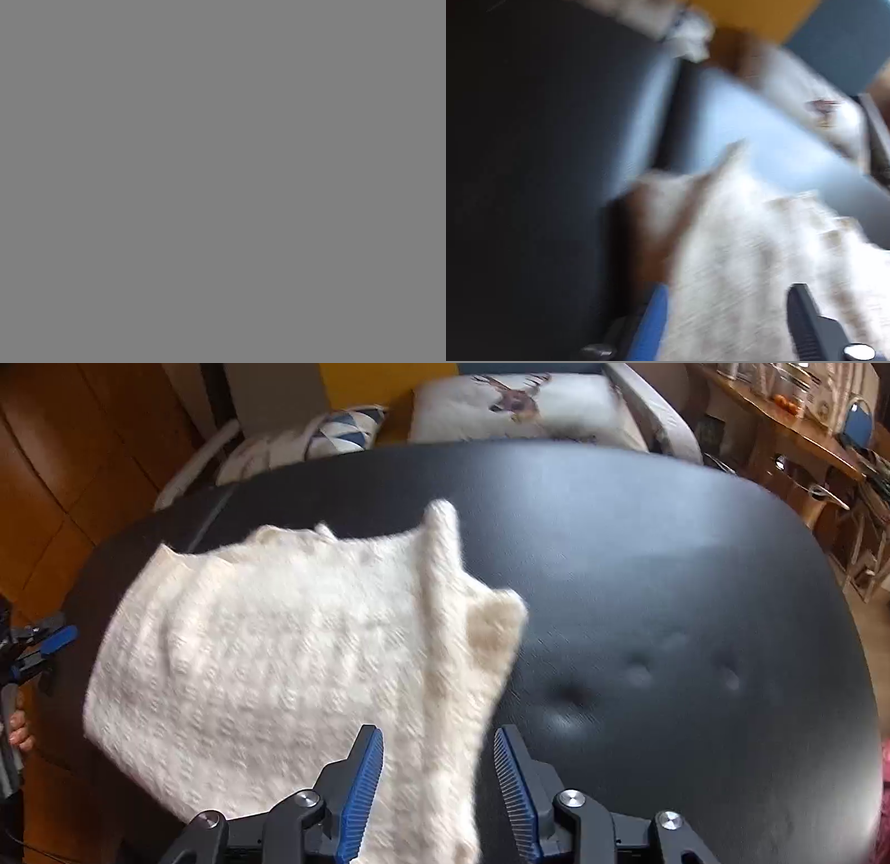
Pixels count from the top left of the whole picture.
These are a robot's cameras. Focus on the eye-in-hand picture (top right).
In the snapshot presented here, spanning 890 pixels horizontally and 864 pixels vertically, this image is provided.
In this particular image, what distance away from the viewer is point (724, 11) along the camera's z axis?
0.81m

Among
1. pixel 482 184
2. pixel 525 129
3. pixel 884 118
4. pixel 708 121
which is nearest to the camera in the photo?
pixel 482 184

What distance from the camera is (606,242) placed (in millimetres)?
226

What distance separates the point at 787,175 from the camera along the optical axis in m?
0.39

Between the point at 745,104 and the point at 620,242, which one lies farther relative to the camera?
the point at 745,104

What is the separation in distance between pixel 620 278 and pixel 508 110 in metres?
0.17

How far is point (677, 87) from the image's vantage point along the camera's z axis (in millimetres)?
373

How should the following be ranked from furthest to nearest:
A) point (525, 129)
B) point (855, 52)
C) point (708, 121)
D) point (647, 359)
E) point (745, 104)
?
point (855, 52), point (745, 104), point (708, 121), point (525, 129), point (647, 359)

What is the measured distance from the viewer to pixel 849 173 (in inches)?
19.75

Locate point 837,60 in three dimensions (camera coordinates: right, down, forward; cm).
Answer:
(53.7, -41.0, 87.6)

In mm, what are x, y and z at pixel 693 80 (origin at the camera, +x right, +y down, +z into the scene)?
(30, -131, 398)

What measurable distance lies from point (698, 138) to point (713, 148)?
0.77 inches

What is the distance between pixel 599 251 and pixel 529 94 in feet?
0.52

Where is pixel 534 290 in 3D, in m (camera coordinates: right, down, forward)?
(-0.089, 0.068, 0.183)

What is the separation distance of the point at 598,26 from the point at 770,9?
645 mm

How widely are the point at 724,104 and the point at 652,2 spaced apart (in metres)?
0.40

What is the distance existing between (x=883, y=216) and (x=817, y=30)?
63.2 centimetres

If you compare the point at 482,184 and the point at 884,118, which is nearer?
the point at 482,184

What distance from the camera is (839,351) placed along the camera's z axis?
0.225ft

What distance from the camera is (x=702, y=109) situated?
372mm

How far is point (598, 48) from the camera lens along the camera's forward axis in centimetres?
34.4

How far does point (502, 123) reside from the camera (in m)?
0.23

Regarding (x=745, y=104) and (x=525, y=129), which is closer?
(x=525, y=129)
